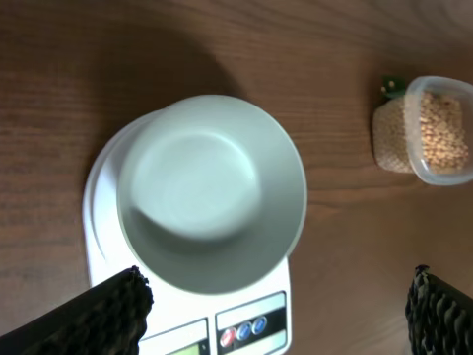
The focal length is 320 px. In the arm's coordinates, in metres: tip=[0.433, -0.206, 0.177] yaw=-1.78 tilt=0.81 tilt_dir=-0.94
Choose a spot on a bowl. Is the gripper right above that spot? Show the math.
Bowl: at (212, 190)
Where the gripper would land: (163, 250)
Error right in the picture ≈ 0.037 m
Error up in the picture ≈ 0.039 m
Picture right, in the arm's axes = (cos(yaw), sin(yaw)) = (cos(-1.78), sin(-1.78)) = (-0.208, -0.978)
Picture up, in the arm's axes = (-sin(yaw), cos(yaw)) = (0.978, -0.208)
Move = error right * picture right + error up * picture up = 0.037 * (-0.208, -0.978) + 0.039 * (0.978, -0.208) = (0.030, -0.044) m
Target = tip + move = (0.433, -0.206) + (0.030, -0.044) = (0.463, -0.250) m
Distance to move = sqrt(0.030^2 + (-0.044)^2) = 0.053 m
Lined up (within 0.02 m)? 0.053 >= 0.02, so no
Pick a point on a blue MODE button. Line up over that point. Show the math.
Blue MODE button: at (260, 323)
Where the gripper would land: (163, 250)
Error right in the picture ≈ 0.096 m
Error up in the picture ≈ -0.072 m
Picture right, in the arm's axes = (cos(yaw), sin(yaw)) = (cos(-1.78), sin(-1.78)) = (-0.208, -0.978)
Picture up, in the arm's axes = (-sin(yaw), cos(yaw)) = (0.978, -0.208)
Move = error right * picture right + error up * picture up = 0.096 * (-0.208, -0.978) + (-0.072) * (0.978, -0.208) = (-0.090, -0.079) m
Target = tip + move = (0.433, -0.206) + (-0.090, -0.079) = (0.343, -0.285) m
Distance to move = sqrt((-0.090)^2 + (-0.079)^2) = 0.120 m
Lined up to begin with (within 0.02 m)? 0.120 >= 0.02, so no
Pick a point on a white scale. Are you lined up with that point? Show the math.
White scale: at (236, 323)
Where the gripper would land: (163, 250)
Error right in the picture ≈ 0.071 m
Error up in the picture ≈ -0.067 m
Picture right, in the arm's axes = (cos(yaw), sin(yaw)) = (cos(-1.78), sin(-1.78)) = (-0.208, -0.978)
Picture up, in the arm's axes = (-sin(yaw), cos(yaw)) = (0.978, -0.208)
Move = error right * picture right + error up * picture up = 0.071 * (-0.208, -0.978) + (-0.067) * (0.978, -0.208) = (-0.080, -0.056) m
Target = tip + move = (0.433, -0.206) + (-0.080, -0.056) = (0.353, -0.262) m
Distance to move = sqrt((-0.080)^2 + (-0.056)^2) = 0.098 m
Lined up (within 0.02 m)? 0.098 >= 0.02, so no
